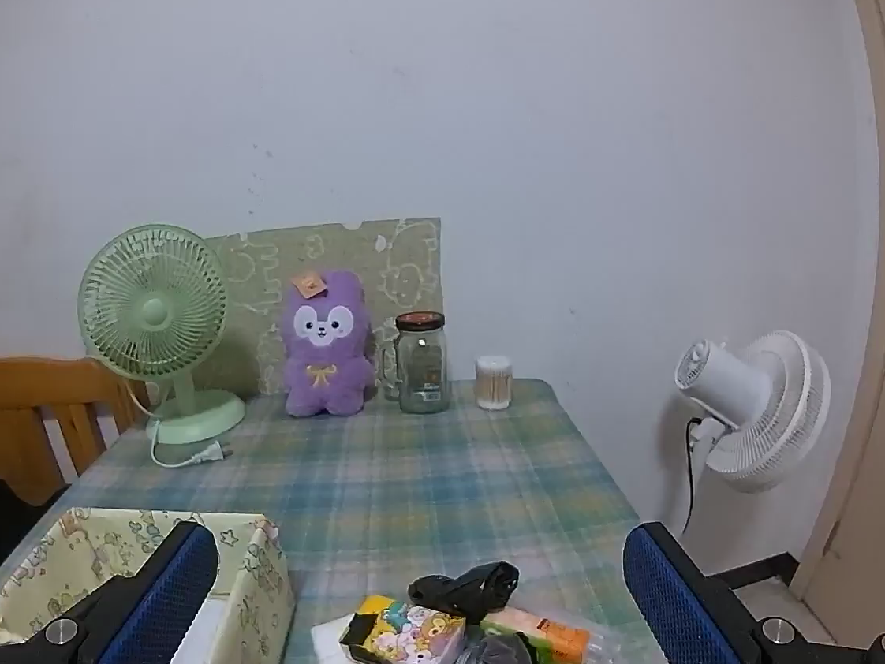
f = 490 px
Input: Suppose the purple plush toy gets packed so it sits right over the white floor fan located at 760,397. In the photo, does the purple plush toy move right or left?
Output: Right.
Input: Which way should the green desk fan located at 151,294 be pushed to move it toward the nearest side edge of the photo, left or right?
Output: Left.
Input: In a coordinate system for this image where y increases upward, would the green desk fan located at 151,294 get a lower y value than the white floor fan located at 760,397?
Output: No.
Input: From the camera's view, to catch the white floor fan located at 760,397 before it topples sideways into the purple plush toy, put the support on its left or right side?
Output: Left.
